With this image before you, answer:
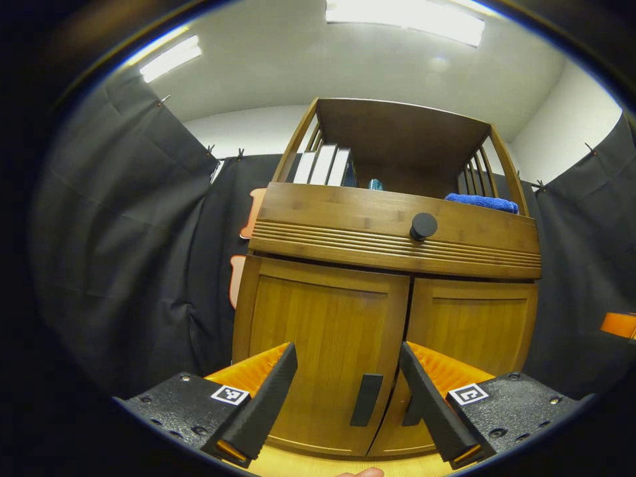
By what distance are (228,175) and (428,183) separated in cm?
108.5

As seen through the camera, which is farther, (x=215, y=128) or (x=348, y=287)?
(x=215, y=128)

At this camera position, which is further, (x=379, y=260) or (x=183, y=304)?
(x=183, y=304)

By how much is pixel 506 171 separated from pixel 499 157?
0.08 metres

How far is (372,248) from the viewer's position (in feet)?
1.07

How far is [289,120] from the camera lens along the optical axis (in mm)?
1986

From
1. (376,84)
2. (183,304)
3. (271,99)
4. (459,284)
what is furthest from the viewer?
(271,99)

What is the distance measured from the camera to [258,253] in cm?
37.2

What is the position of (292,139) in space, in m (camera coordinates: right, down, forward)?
(-0.076, -0.296, 0.504)

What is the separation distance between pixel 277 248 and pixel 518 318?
48.8 centimetres

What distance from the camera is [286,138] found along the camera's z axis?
1.90m

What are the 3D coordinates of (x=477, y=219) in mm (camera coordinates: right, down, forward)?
(293, -42, 310)

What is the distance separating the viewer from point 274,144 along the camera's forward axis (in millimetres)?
1896

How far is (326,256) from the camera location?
1.098 feet

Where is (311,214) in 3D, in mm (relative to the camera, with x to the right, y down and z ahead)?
(-12, -48, 368)

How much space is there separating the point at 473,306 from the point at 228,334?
41.73 inches

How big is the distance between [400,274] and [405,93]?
7.588 feet

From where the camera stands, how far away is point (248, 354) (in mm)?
307

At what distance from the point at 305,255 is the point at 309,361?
20.1 centimetres

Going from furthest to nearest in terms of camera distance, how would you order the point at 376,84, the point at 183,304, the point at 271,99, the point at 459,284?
the point at 271,99
the point at 376,84
the point at 183,304
the point at 459,284

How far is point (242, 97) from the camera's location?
2.04m

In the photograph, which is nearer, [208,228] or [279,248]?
[279,248]

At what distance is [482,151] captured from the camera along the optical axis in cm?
53.1
